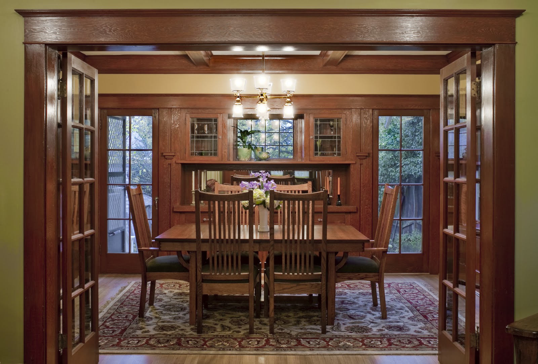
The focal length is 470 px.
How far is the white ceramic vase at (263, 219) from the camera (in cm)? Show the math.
Edge pixels: (263, 204), (263, 231)
Physical span ≈ 23.7 cm
Span in the image = 231 − 204 = 27 px
Depth = focal length × physical span / span in the image = 470 × 23.7 / 27 = 412.6 cm
